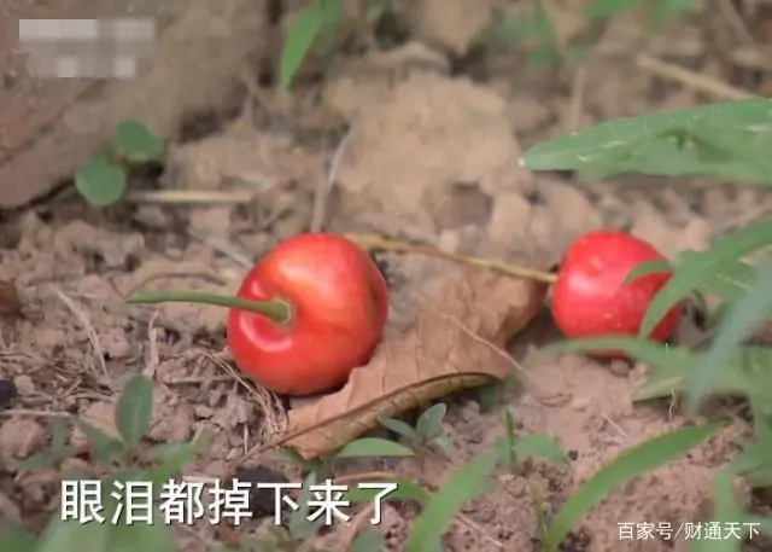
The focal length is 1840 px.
Out of the green leaf at (299, 44) and the green cherry stem at (227, 301), which one is the farther away?
=> the green leaf
camera to the small green plant at (117, 163) distance pls
=> 313 millimeters
please estimate depth for the red cherry at (317, 315)
=> 274 millimeters
For this photo, is the spot at (481, 182) or the spot at (206, 411) closer to the camera?
=> the spot at (206, 411)
Estimate, in the real 3D scene, the distance from the red cherry at (317, 315) to the green cherry stem at (227, 301).
=> 16 millimeters
